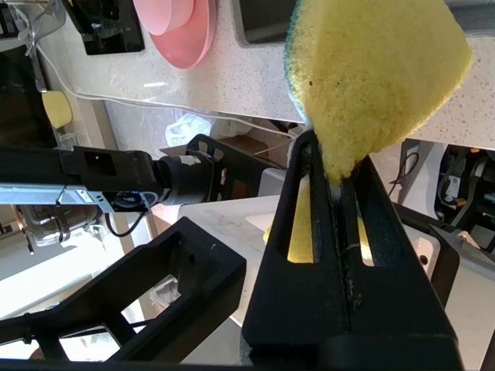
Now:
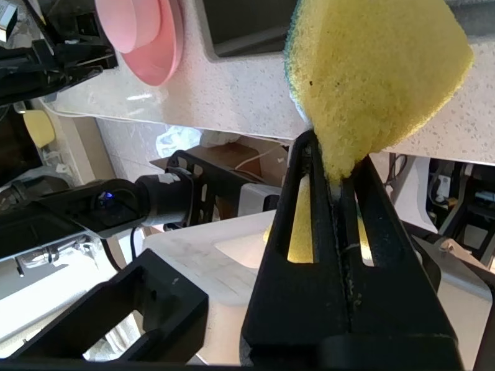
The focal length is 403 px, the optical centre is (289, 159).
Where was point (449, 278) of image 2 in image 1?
[468, 264]
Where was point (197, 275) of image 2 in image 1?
[234, 242]
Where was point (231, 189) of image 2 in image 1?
[252, 173]
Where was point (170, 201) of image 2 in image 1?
[190, 182]
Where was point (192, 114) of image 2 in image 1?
[218, 98]
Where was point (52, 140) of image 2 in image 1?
[69, 122]
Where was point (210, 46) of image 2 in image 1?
[241, 32]
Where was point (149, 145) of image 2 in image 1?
[158, 134]
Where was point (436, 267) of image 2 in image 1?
[453, 254]
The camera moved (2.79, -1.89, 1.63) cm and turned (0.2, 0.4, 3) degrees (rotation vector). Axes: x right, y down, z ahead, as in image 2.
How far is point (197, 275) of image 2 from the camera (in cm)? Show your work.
Same point in image 1: (234, 242)
Lens distortion: small
Corrected for the turn = (234, 242) rotated by (-0.2, -0.4, -3) degrees = (236, 246)
Parallax in x = 236 − 197 = 39 px
Pixels from centre = 236 − 289 = -53 px
Depth = (focal length × move right − pixels from centre × move ahead) ÷ parallax = (403 × 2.79 − (-53) × 1.63) ÷ 39 = (1124.37 − (-86.39)) ÷ 39 = 1210.76 ÷ 39 = 31.0 cm
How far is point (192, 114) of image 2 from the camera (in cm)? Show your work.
Same point in image 1: (218, 98)
Lens distortion: small
Corrected for the turn = (218, 98) rotated by (-0.2, -0.4, -3) degrees = (212, 103)
Parallax in x = 212 − 192 = 20 px
Pixels from centre = 212 − 289 = -77 px
Depth = (focal length × move right − pixels from centre × move ahead) ÷ parallax = (403 × 2.79 − (-77) × 1.63) ÷ 20 = (1124.37 − (-125.51)) ÷ 20 = 1249.88 ÷ 20 = 62.5 cm
